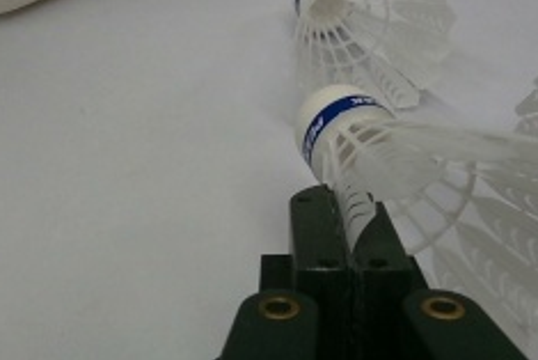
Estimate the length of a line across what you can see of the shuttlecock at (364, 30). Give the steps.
Real span ~ 6.4 cm
Edge pixels: (296, 30), (447, 30)
Apparent span = 447 - 296 = 151 px
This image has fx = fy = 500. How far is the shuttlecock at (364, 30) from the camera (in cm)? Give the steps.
Depth = focal length * real span / apparent span = 500 * 6.4 / 151 = 21.2 cm
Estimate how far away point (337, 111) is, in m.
0.145
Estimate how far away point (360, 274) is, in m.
0.078
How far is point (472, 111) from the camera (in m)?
0.203
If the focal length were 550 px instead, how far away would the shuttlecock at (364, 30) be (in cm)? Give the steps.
Depth = focal length * real span / apparent span = 550 * 6.4 / 151 = 23.3 cm
